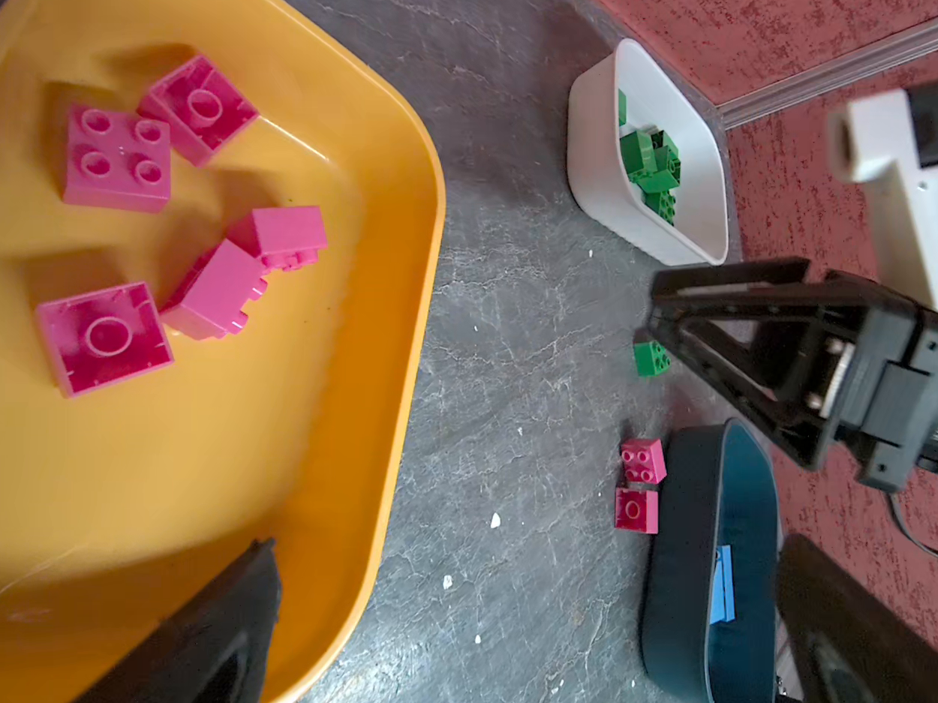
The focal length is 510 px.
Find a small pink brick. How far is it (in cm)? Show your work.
Location: (190, 98)
Endpoints: (172, 132), (227, 80)
Apparent size = sqrt((227 - 172)^2 + (132 - 80)^2) = 76 px
True size: about 3.4 cm
Depth = focal length * true size / apparent size = 510 * 3.4 / 76 = 22.8 cm
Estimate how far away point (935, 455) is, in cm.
20.1
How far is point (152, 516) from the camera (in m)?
0.202
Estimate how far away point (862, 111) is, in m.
0.201
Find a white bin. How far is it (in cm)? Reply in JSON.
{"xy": [686, 241], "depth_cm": 49.9}
